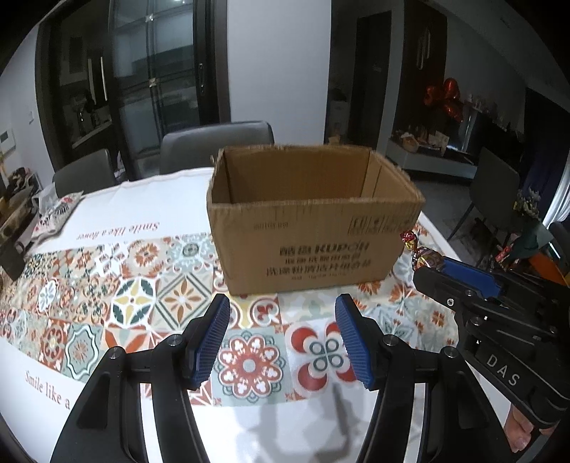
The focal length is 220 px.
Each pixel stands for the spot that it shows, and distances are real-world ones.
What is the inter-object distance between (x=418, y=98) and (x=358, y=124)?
117.5 centimetres

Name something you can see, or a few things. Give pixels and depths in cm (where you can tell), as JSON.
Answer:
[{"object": "snack bag", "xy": [57, 213]}, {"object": "candy", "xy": [422, 253], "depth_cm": 13.6}, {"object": "open brown cardboard box", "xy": [314, 217], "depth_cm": 19.9}]

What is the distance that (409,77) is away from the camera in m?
1.52

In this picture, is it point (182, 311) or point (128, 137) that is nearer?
point (182, 311)

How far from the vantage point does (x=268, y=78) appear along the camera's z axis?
39.17 inches

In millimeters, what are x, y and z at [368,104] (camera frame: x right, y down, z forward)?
(1174, -1866, 2388)

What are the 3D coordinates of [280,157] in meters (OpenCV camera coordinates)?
(-0.003, -0.121, 0.297)

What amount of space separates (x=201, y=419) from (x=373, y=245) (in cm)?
27.9

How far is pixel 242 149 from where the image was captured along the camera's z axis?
0.926ft

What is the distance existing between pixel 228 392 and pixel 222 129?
0.65m

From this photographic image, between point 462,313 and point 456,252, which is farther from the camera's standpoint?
point 456,252

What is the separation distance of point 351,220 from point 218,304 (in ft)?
0.49

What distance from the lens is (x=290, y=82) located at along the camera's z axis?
40.43 inches

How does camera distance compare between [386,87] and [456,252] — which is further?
[386,87]

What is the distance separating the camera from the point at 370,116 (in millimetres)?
2411

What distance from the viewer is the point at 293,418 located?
0.17m

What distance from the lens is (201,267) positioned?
324mm

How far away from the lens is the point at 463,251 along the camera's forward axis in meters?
1.32
